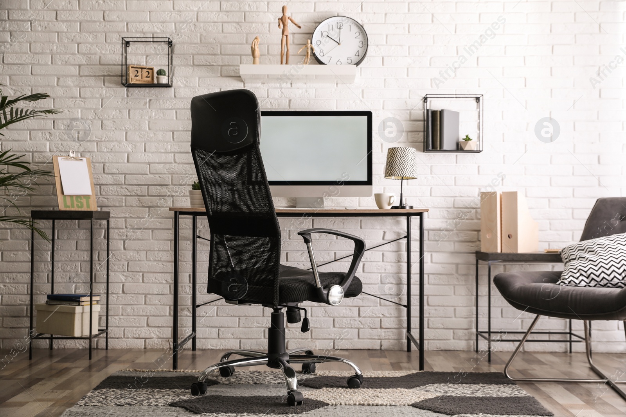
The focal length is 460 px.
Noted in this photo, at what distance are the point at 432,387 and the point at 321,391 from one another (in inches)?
19.1

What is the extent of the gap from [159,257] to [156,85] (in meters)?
1.02

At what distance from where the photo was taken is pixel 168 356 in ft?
8.34

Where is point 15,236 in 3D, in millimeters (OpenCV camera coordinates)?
(-1773, 166, 2740)

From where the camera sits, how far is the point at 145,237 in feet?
9.00

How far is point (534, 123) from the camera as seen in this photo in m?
2.75

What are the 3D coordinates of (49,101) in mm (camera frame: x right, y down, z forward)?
(-1579, -646, 2760)

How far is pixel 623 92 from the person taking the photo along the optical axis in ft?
8.99

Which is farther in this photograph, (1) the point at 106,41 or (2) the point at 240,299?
(1) the point at 106,41

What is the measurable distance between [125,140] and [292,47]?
1.15m

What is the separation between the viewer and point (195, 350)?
105 inches

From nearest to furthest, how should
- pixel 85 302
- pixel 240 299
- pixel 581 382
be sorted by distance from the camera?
1. pixel 240 299
2. pixel 581 382
3. pixel 85 302

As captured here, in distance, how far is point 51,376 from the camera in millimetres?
2164

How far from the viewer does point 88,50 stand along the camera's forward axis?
277 centimetres

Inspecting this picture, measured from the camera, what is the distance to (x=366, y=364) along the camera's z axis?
94.0 inches

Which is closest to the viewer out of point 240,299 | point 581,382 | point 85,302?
point 240,299

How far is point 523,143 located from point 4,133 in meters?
3.11

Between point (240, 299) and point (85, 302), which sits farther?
point (85, 302)

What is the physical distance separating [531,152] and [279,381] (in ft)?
6.40

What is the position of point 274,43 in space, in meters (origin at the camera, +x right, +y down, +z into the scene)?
(-0.23, -0.99, 2.76)

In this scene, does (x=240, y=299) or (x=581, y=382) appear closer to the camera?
(x=240, y=299)

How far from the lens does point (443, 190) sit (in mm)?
2748

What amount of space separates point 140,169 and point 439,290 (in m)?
1.93
